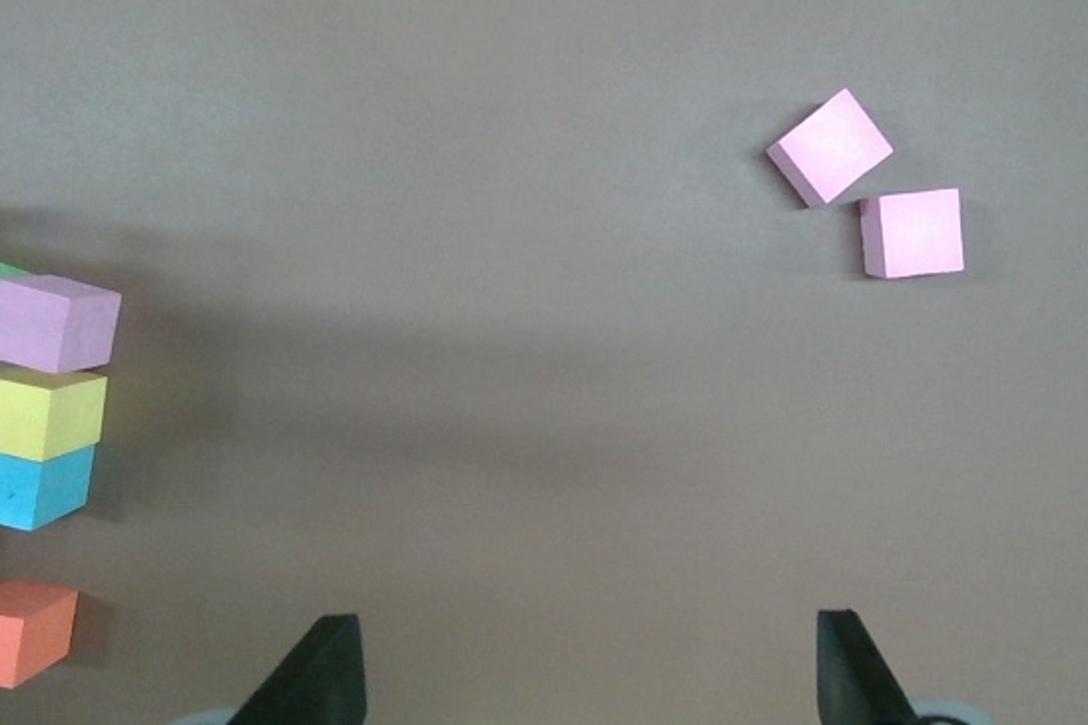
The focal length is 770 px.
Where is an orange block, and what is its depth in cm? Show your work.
Position in the image: (36, 614)
Edge pixels: (38, 584), (38, 672)
Span in the image = 672 - 584 = 88 px
True span ≈ 7.3 cm
Depth = focal length × true span / span in the image = 770 × 7.3 / 88 = 63.9 cm
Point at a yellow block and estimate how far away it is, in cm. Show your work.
Position in the image: (50, 411)
Edge pixels: (46, 459), (53, 374)
Span in the image = √((53 - 46)² + (459 - 374)²) = 85 px
True span ≈ 6.8 cm
Depth = focal length × true span / span in the image = 770 × 6.8 / 85 = 61.6 cm
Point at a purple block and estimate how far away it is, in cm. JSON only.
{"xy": [54, 319], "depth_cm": 58.7}
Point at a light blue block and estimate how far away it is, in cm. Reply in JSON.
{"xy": [46, 490], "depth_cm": 61.9}
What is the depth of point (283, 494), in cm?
66.8
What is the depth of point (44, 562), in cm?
68.1
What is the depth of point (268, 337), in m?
0.651
